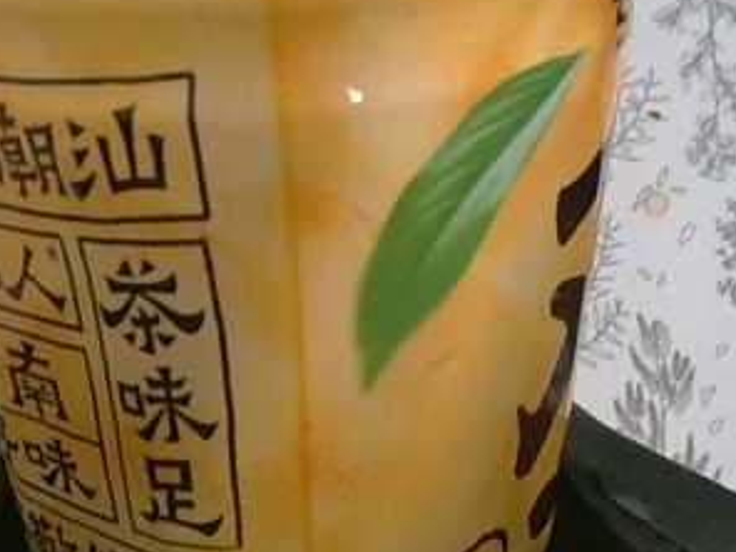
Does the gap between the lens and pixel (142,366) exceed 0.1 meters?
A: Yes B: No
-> B
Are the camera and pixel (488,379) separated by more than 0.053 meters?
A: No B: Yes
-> B
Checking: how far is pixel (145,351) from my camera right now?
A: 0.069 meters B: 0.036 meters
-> A
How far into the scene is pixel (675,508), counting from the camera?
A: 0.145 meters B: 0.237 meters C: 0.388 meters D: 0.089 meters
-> D
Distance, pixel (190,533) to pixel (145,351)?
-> 0.016 meters
